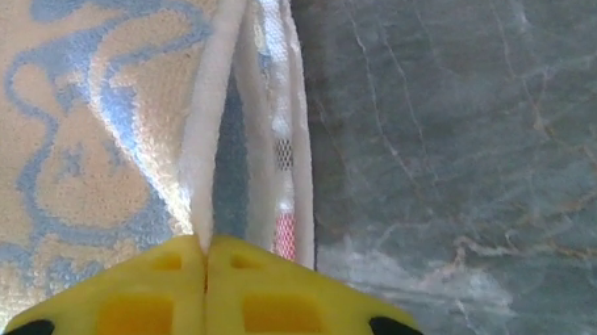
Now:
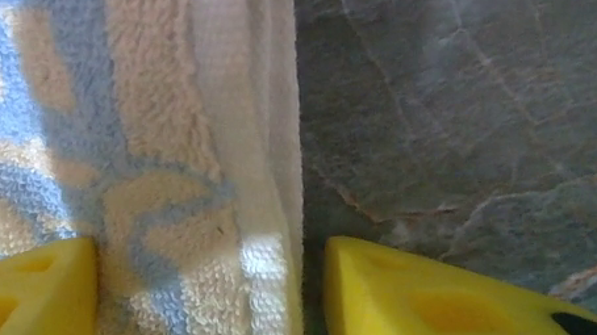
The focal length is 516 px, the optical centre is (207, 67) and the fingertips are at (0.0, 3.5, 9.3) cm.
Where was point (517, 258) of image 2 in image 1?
[408, 258]
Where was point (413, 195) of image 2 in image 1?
[354, 220]
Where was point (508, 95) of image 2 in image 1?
[405, 171]
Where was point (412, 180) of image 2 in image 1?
[354, 212]
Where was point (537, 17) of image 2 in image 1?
[420, 132]
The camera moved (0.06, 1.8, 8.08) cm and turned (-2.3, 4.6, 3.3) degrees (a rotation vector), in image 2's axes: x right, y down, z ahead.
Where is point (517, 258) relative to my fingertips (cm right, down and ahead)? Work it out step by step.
Match in image 1: (408, 258)
Lens distortion: small
Corrected for the turn = (408, 258) rotated by (2.3, -4.6, -3.3) degrees = (369, 220)
Parallax in x = 369 - 517 = -148 px
Pixels from centre = 369 - 207 = 162 px
Depth = (focal length × move right - pixels from centre × move ahead) / parallax = (516 × 0.06 - 162 × 8.08) / (-148) = (30.96 - 1308.96) / (-148) = -1278 / (-148) = 8.6 cm
Right of the camera = (x - centre x) × depth / focal length = (517 - 207) × 8.6 / 516 = 5.2 cm
Down from the camera = (y - centre y) × depth / focal length = (258 - 67) × 8.6 / 516 = 3.2 cm
From the fingertips = (right, down, depth) - fingertips = (5.2, 3.2, 8.6) - (0.0, 3.5, 9.3) = (5.2, -0.3, -0.7) cm
Between the fingers? no
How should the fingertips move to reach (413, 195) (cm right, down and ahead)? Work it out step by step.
Match in image 1: (354, 220)
Lens distortion: small
Corrected for the turn = (354, 220) rotated by (2.3, -4.6, -3.3) degrees = (316, 188)
Parallax in x = 316 - 413 = -97 px
Pixels from centre = 316 - 207 = 109 px
Depth = (focal length × move right - pixels from centre × move ahead) / parallax = (516 × 0.06 - 109 × 8.08) / (-97) = (30.96 - 880.72) / (-97) = -849.76 / (-97) = 8.8 cm
Right of the camera = (x - centre x) × depth / focal length = (413 - 207) × 8.8 / 516 = 3.5 cm
Down from the camera = (y - centre y) × depth / focal length = (195 - 67) × 8.8 / 516 = 2.2 cm
From the fingertips = (right, down, depth) - fingertips = (3.5, 2.2, 8.8) - (0.0, 3.5, 9.3) = (3.5, -1.3, -0.5) cm
Between the fingers? maybe
